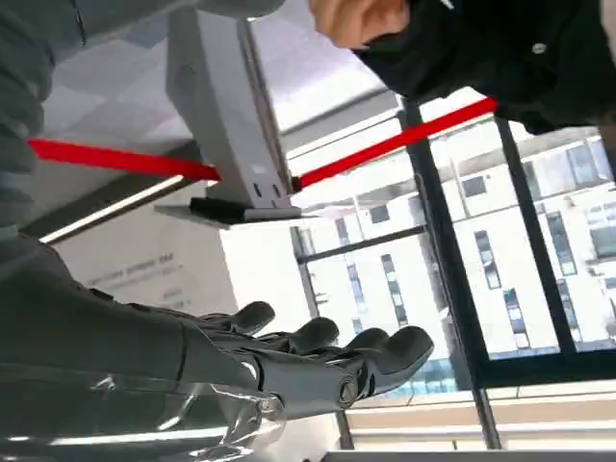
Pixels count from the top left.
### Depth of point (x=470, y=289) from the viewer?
I'd say 324.9 cm.

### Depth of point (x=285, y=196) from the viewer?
I'd say 142.2 cm.

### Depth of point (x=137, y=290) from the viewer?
I'd say 357.6 cm.

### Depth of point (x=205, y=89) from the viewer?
I'd say 133.2 cm.

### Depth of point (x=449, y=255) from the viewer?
I'd say 330.1 cm.

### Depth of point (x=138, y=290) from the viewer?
I'd say 356.9 cm.

